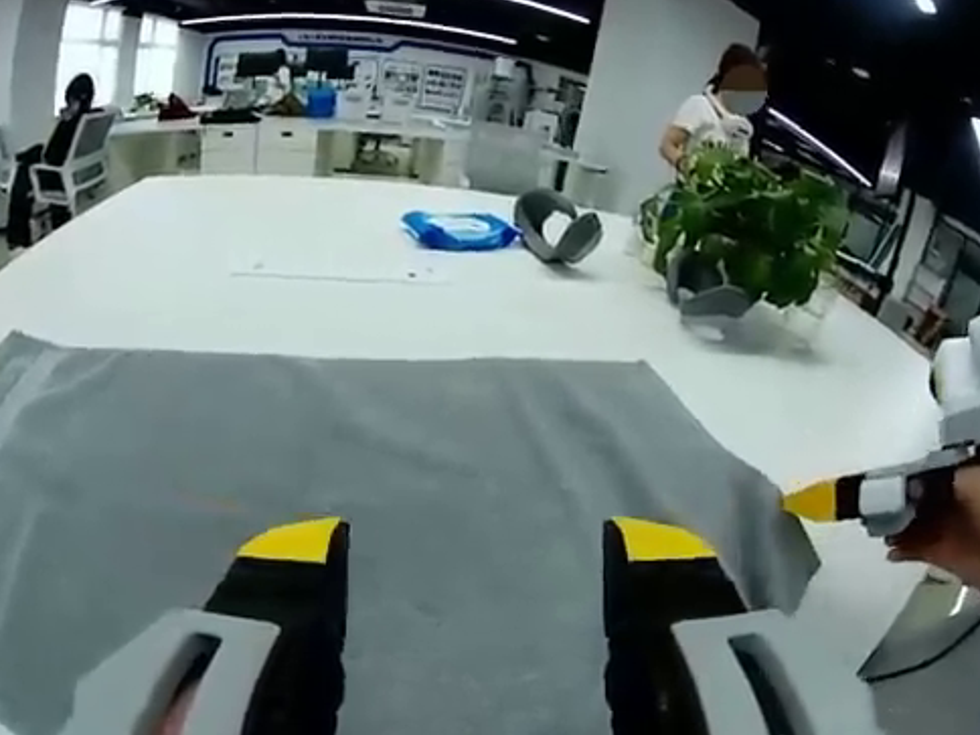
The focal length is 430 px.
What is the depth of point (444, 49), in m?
5.449
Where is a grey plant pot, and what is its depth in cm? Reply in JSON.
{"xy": [703, 296], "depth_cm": 55.8}
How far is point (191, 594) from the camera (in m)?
0.150
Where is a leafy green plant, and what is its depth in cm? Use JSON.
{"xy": [762, 225], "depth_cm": 55.6}
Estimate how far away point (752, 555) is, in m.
0.243
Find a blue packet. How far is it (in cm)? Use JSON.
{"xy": [448, 231], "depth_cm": 65.7}
